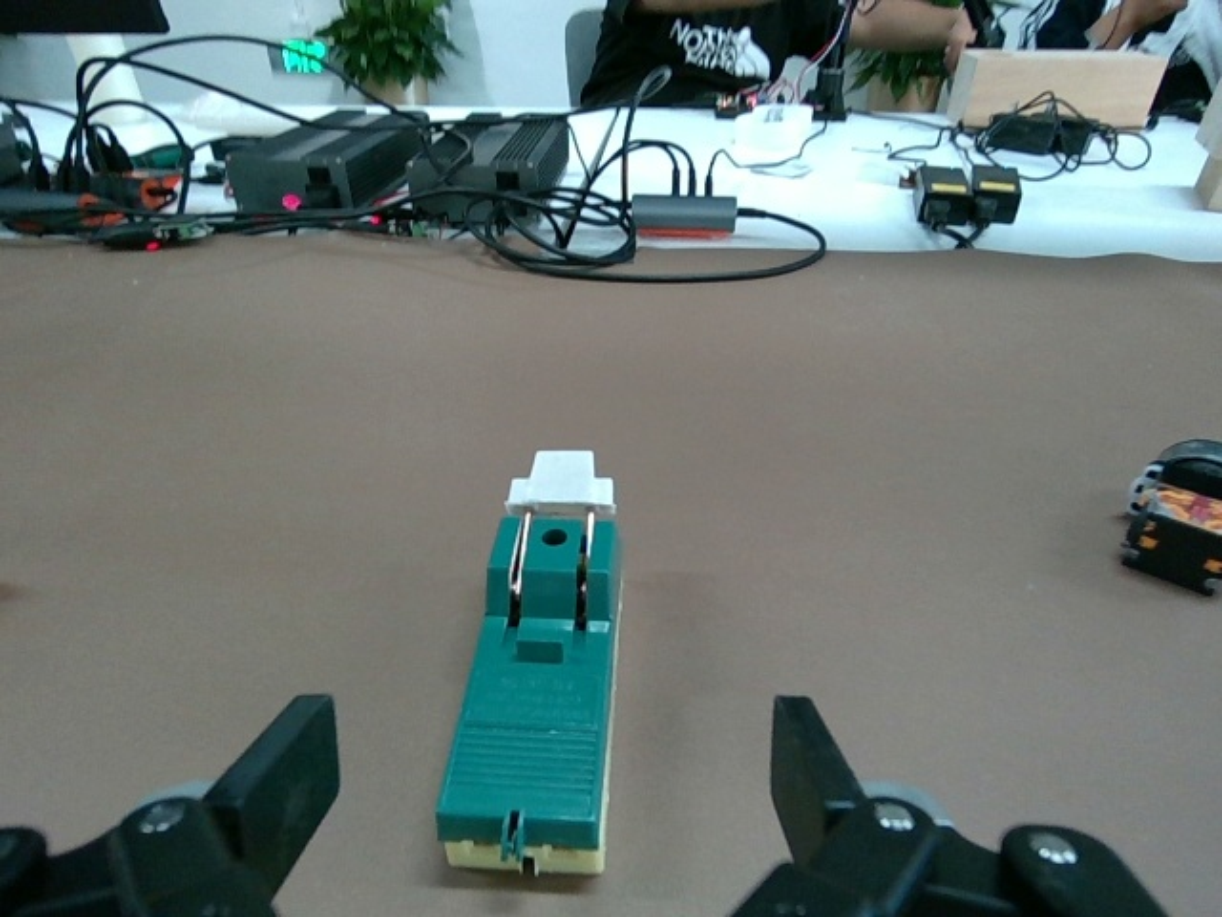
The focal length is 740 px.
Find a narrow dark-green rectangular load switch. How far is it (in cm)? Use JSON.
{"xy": [524, 788], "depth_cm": 19.8}
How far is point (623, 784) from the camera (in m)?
0.230
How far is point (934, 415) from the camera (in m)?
0.410
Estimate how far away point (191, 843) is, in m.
0.101
